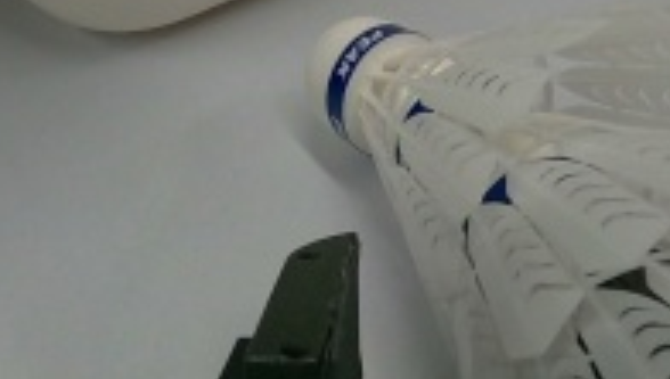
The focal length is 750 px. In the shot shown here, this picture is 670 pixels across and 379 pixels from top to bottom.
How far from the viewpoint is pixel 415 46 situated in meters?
0.143

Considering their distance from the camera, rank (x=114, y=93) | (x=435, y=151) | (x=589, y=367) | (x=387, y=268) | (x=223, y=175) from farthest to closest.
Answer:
1. (x=114, y=93)
2. (x=223, y=175)
3. (x=387, y=268)
4. (x=435, y=151)
5. (x=589, y=367)

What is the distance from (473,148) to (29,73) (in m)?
0.129

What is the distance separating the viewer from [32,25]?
0.206m

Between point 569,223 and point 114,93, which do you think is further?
point 114,93

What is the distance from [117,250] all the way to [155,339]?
0.023m

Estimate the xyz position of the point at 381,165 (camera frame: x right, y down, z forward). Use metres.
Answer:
(0.008, -0.004, 0.130)

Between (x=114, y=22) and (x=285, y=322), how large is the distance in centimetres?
12.9

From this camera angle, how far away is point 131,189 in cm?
16.4

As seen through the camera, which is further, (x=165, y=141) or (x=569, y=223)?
(x=165, y=141)

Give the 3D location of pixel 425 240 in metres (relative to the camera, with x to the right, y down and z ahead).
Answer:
(0.013, 0.008, 0.107)

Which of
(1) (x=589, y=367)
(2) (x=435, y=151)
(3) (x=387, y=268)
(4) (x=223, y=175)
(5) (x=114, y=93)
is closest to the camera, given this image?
(1) (x=589, y=367)

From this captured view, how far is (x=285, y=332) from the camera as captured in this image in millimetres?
76

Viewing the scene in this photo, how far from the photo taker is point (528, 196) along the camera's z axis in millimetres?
93

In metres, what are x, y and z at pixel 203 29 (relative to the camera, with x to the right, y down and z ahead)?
(-0.033, -0.041, 0.198)

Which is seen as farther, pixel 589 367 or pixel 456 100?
pixel 456 100

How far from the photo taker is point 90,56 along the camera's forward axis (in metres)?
0.195

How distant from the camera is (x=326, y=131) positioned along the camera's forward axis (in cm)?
16.9

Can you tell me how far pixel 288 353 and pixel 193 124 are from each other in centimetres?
11.0

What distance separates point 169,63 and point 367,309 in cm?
8.8

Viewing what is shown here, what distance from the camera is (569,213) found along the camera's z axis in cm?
8.9

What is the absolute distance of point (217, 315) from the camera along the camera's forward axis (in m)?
0.141
